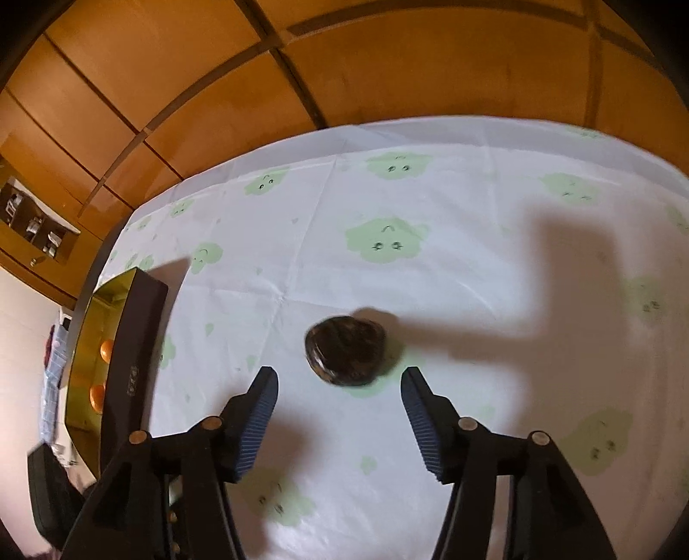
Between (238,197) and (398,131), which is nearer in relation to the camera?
(398,131)

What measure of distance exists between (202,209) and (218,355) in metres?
0.247

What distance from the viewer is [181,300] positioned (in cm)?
26.9

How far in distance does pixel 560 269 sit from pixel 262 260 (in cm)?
25.4

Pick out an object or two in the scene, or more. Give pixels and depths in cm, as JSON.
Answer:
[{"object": "dark wrinkly fruit", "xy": [345, 354], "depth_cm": 14.9}]

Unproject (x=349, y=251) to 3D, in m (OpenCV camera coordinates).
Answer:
(0.009, -0.040, 0.213)

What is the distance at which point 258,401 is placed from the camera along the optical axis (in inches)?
3.40

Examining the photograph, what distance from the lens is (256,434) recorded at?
0.078 meters

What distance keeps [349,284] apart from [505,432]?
5.93 inches

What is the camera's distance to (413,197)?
0.695 feet

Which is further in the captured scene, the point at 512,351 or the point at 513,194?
the point at 513,194

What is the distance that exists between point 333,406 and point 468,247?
0.147 m

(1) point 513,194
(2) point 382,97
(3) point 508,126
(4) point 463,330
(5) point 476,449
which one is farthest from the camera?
(2) point 382,97

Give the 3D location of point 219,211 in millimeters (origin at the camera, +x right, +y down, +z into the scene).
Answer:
(-162, -120, 318)

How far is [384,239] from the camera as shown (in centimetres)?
20.5

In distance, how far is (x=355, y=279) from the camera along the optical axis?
0.200 m

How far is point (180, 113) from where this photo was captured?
31.2 centimetres

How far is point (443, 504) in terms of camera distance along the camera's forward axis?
0.113 metres
